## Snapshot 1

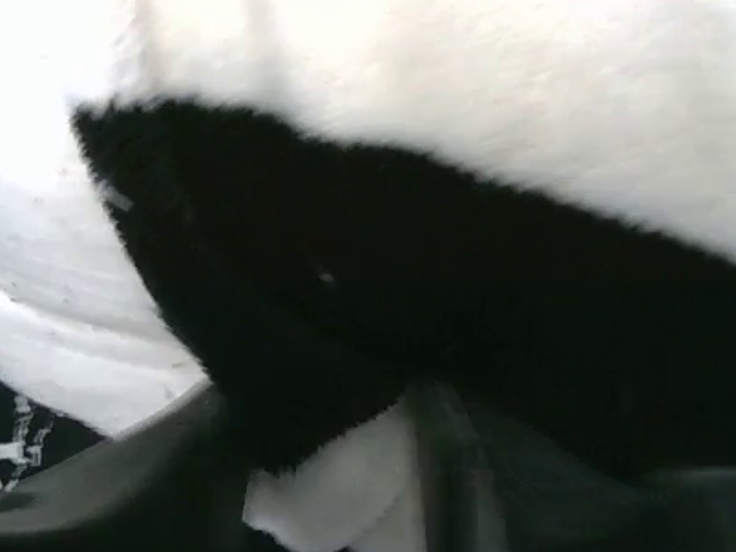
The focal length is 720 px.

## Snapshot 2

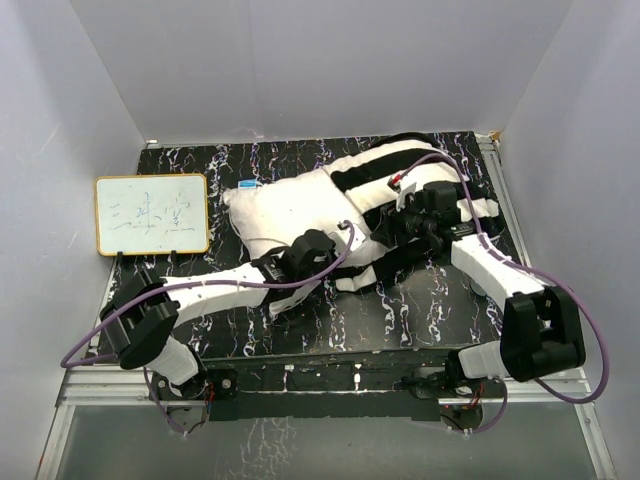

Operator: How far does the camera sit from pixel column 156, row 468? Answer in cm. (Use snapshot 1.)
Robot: 9.4 centimeters
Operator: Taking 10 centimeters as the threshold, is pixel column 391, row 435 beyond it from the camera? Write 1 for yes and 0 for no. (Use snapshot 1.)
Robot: 1
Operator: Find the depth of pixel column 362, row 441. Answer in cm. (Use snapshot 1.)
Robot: 13.2 centimeters
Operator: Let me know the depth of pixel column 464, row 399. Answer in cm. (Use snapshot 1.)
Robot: 11.8 centimeters
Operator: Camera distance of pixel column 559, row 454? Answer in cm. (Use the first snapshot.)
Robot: 9.1 centimeters
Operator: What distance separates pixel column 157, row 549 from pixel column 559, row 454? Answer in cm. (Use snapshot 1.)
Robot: 5.4 centimeters
